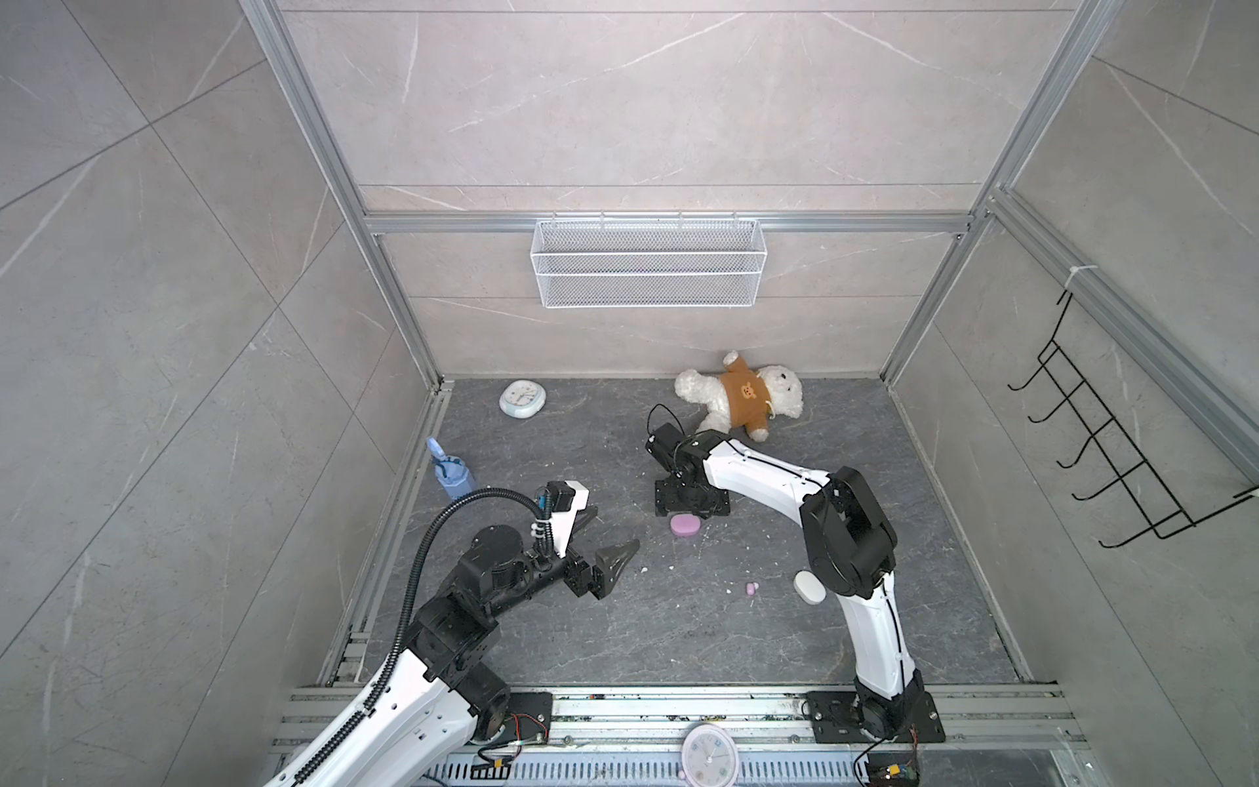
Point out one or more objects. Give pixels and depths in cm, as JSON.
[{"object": "white wire mesh basket", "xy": [570, 251], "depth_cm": 93.9}, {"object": "black wire hook rack", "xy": [1166, 516], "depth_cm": 59.3}]
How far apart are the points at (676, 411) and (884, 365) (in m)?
0.573
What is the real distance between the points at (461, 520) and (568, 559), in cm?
46.7
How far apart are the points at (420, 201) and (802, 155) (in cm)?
71.7
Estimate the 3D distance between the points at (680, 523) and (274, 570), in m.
0.679
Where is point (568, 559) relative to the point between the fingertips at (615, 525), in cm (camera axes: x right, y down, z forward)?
-5.4, 2.1, -9.2
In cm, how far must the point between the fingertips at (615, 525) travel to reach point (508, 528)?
18.5
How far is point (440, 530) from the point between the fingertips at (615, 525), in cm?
26.5
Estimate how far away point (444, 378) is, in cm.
126.9
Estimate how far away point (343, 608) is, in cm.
90.5
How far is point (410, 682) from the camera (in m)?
0.486
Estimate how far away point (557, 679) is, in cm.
79.4
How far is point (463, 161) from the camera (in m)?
0.863
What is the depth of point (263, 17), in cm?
68.6
